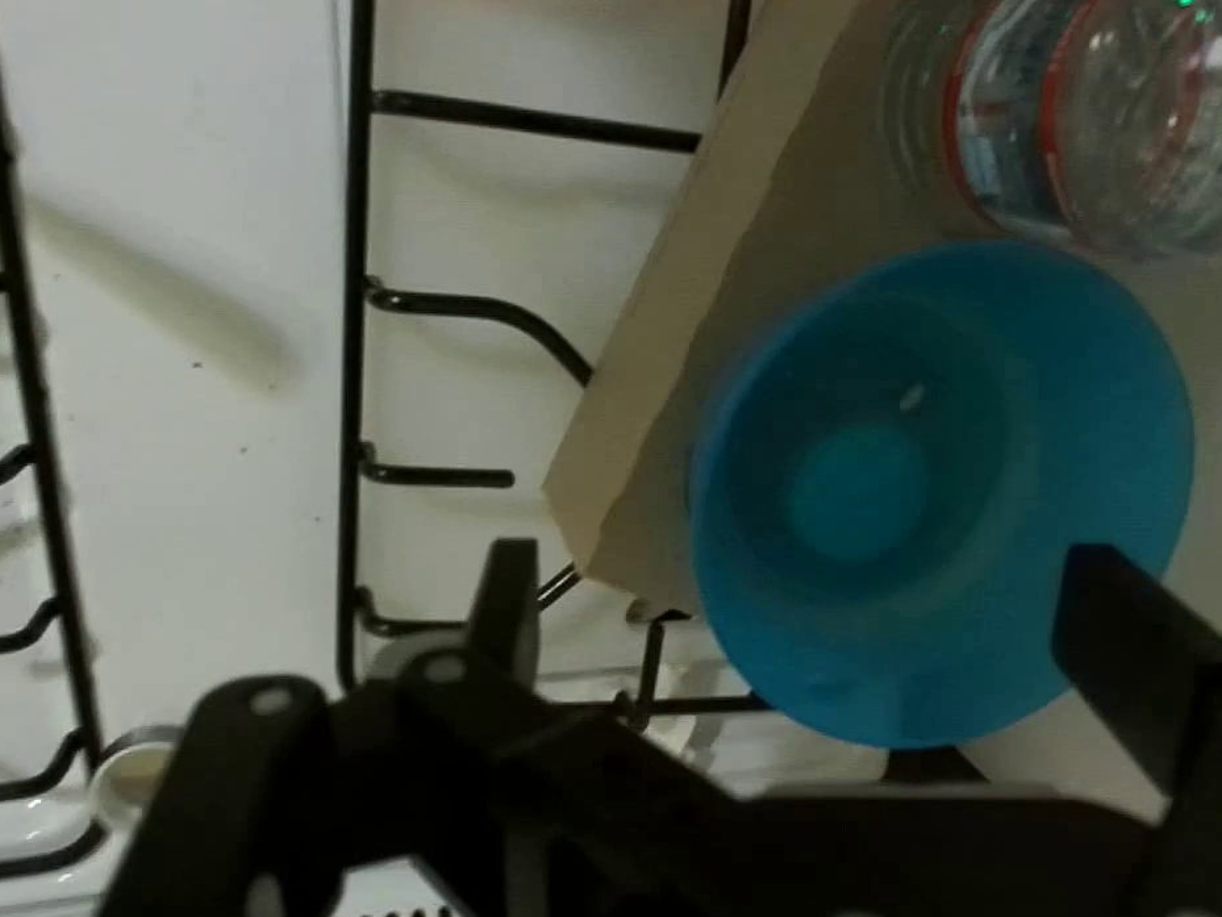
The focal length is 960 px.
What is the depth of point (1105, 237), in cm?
19.6
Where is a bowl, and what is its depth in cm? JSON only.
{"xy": [922, 512], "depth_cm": 27.8}
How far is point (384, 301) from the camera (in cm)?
33.8
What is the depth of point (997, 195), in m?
0.212
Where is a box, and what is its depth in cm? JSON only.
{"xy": [672, 355], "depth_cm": 26.1}
